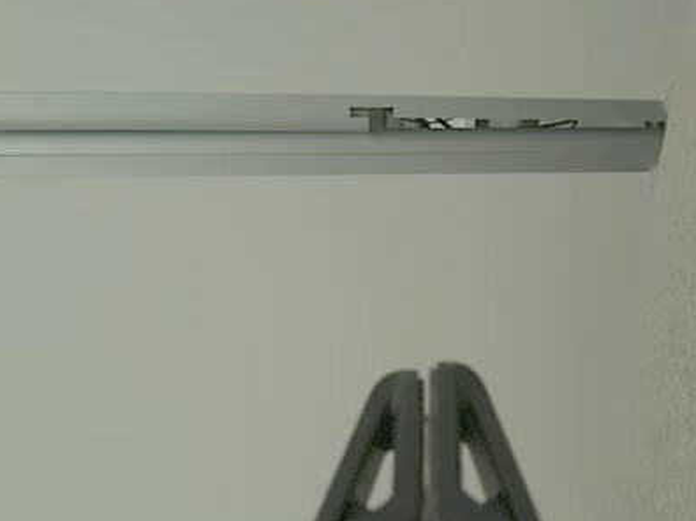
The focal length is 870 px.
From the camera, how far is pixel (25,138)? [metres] 0.710 metres
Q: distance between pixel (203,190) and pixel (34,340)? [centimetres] 21.7 centimetres
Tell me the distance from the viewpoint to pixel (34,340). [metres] 0.799 metres
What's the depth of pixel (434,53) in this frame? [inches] 26.4 inches
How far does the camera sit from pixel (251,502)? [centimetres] 88.4 centimetres
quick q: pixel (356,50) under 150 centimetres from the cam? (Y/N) Y
